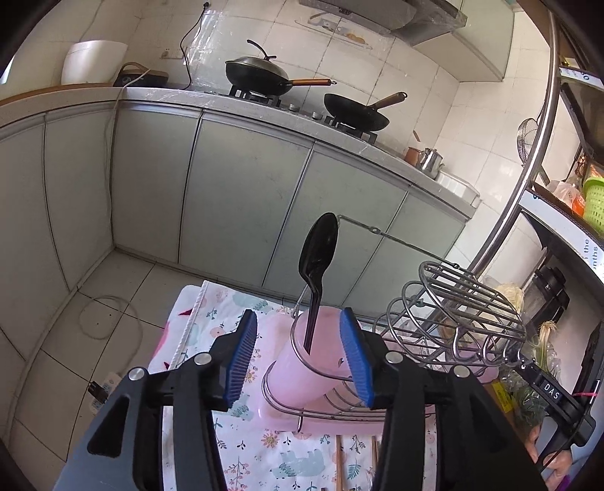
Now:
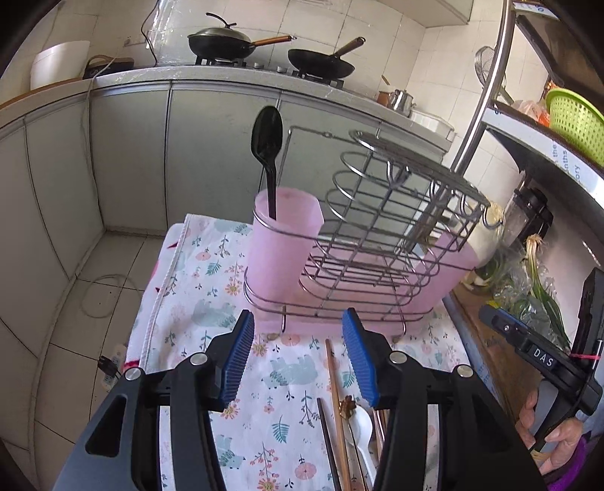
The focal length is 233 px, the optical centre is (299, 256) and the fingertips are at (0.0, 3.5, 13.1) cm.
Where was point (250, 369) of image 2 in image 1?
[260, 461]
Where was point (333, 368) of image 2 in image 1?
[340, 462]
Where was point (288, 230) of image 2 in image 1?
[321, 370]
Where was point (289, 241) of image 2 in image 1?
[319, 377]
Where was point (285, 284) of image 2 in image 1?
[307, 400]
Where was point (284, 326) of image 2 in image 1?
[300, 426]
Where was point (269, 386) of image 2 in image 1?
[277, 477]
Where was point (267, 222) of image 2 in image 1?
[301, 354]
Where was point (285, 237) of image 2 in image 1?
[316, 374]
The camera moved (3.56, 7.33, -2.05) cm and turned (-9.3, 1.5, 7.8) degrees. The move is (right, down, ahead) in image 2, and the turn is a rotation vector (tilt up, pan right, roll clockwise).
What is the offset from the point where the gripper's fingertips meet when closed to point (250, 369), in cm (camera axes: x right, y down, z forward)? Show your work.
In image 1: (260, 461)
Lens distortion: too large to triangulate
Depth ≈ 23.9 cm
Right of the camera ≈ -5.6 cm
Down from the camera ≈ 12.9 cm
Offset = (right, down, depth) − fingertips = (-5.6, 12.9, 23.9) − (0.0, 3.5, 13.1) = (-5.6, 9.4, 10.8) cm
Between the fingers? no
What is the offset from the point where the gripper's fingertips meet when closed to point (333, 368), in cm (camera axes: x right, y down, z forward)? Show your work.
In image 1: (340, 462)
Lens distortion: too large to triangulate
Depth ≈ 26.3 cm
Right of the camera ≈ 4.2 cm
Down from the camera ≈ 13.9 cm
Offset = (right, down, depth) − fingertips = (4.2, 13.9, 26.3) − (0.0, 3.5, 13.1) = (4.2, 10.4, 13.2) cm
Between the fingers? no
